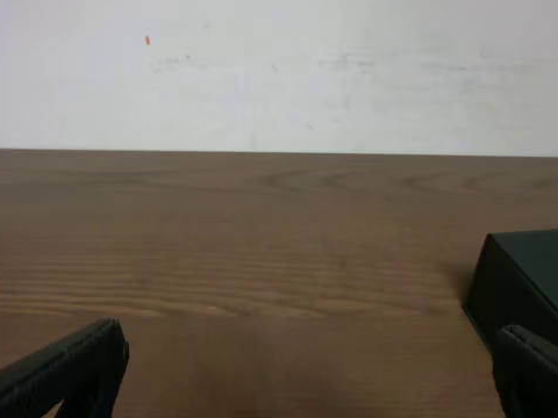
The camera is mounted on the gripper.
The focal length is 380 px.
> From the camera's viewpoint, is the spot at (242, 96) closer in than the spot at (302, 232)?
no
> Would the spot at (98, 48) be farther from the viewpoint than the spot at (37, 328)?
yes
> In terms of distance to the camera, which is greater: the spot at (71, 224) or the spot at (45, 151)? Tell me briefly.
The spot at (45, 151) is deeper.
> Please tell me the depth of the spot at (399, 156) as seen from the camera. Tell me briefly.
Estimated at 23.7 inches.
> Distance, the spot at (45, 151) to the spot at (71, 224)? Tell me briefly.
It's about 9.8 inches.
